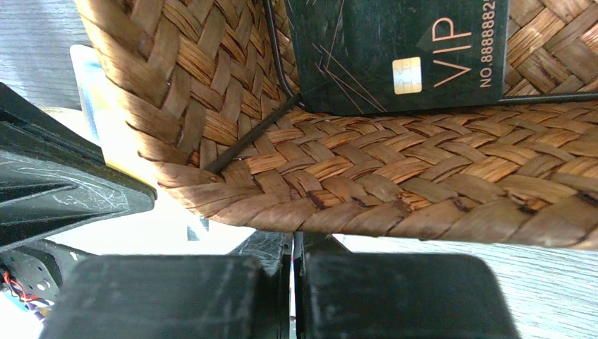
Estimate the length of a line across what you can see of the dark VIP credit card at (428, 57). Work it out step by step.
Real span ≈ 6.6 cm
Edges: (296, 57), (505, 57)
Span in pixels = 505 - 296 = 209 px
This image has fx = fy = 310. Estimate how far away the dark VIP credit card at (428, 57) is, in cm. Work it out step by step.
Distance = focal length · real span / span in pixels = 310 · 6.6 / 209 = 9.8 cm
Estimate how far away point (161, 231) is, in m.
0.211
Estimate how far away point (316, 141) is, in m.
0.090
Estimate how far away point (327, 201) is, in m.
0.060
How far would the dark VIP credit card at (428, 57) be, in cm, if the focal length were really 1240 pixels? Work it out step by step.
Distance = focal length · real span / span in pixels = 1240 · 6.6 / 209 = 39.2 cm
